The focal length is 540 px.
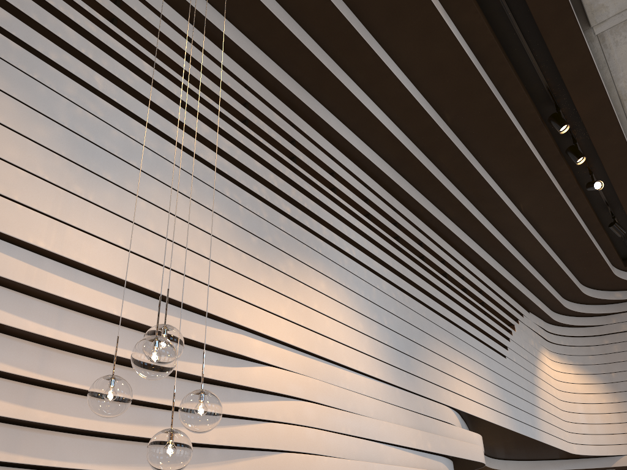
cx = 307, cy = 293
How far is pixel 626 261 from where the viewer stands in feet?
31.5

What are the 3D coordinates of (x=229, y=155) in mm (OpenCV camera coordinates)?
(-554, -987, 3869)

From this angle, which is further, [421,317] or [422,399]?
[421,317]

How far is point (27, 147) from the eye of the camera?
2596mm

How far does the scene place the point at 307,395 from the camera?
12.4 feet

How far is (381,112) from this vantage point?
17.8 ft

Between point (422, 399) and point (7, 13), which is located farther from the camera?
point (422, 399)

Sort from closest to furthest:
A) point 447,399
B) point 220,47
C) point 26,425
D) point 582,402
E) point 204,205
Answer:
point 26,425
point 204,205
point 220,47
point 447,399
point 582,402

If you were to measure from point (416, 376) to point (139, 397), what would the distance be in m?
3.04

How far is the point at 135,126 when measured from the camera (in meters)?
3.19

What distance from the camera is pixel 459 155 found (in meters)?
6.15

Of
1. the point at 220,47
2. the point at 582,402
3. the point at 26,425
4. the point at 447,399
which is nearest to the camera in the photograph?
the point at 26,425

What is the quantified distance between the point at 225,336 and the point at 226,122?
1720 mm

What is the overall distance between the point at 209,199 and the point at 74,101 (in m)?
0.97

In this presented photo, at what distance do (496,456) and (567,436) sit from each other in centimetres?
120

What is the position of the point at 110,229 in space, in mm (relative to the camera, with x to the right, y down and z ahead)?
(-1035, -335, 2840)

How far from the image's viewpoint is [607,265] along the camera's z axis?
9116mm

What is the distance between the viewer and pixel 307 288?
4.14 metres

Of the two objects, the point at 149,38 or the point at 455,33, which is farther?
the point at 455,33

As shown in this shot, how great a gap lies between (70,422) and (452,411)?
13.3 feet

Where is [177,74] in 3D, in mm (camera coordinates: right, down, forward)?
(-884, -1497, 3689)

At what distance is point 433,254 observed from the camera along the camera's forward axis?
6.76 metres

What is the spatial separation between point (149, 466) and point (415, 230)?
14.3 ft
